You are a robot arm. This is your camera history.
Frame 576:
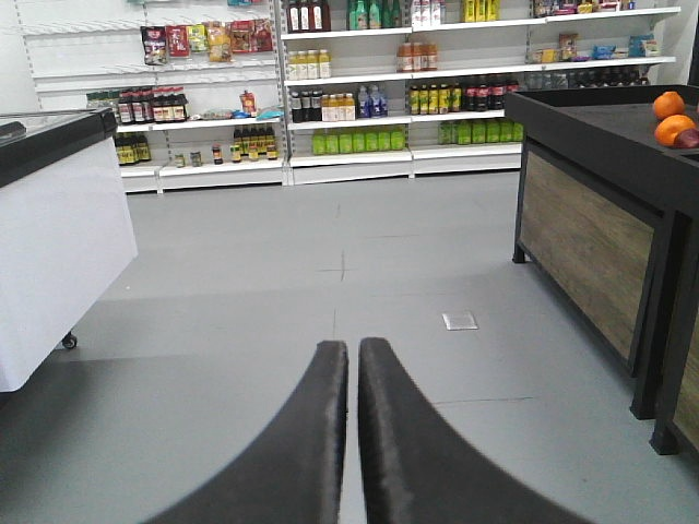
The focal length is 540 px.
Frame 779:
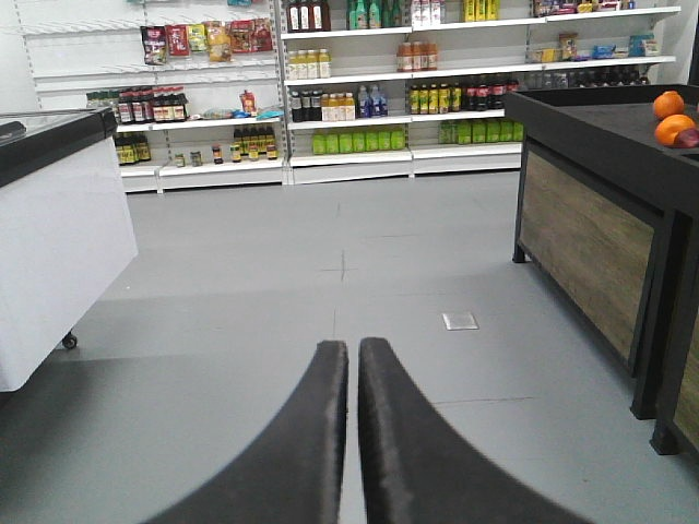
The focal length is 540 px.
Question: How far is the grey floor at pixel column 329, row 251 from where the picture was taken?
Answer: approximately 273 cm

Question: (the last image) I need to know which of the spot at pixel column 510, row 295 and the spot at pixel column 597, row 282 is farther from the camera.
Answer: the spot at pixel column 510, row 295

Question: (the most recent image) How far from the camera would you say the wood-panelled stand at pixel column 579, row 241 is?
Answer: approximately 177 cm

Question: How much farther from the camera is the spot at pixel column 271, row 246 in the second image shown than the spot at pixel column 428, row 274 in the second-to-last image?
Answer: 44 cm

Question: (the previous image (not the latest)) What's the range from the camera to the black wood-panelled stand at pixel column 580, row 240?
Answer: approximately 176 cm

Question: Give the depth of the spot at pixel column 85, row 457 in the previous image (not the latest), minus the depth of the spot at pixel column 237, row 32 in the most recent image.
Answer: -246 cm

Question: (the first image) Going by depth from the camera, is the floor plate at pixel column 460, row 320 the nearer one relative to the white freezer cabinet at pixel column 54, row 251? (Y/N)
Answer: N

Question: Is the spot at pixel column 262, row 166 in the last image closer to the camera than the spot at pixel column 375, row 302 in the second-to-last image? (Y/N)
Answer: N

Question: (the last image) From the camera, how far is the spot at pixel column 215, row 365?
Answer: approximately 184 cm

